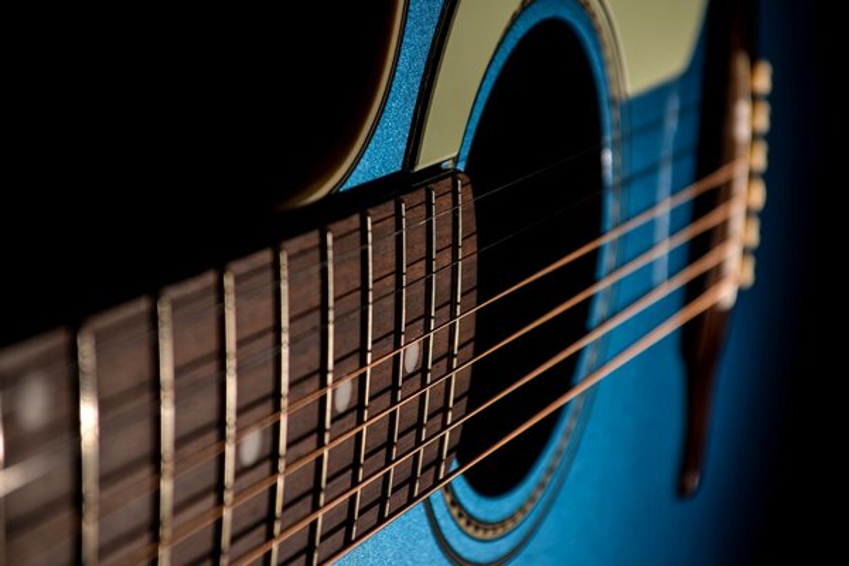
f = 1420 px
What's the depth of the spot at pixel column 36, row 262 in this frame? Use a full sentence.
Measured from the camera, the spot at pixel column 36, row 262 is 8.3 inches away.
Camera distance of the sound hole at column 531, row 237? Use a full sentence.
Along the camera's viewing axis, the sound hole at column 531, row 237 is 11.9 inches out.
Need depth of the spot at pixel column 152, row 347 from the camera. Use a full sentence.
From the lens, the spot at pixel column 152, row 347 is about 8.1 inches away.
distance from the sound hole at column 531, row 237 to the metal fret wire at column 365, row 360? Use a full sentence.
As the crow flies, the sound hole at column 531, row 237 to the metal fret wire at column 365, row 360 is 3.0 inches.
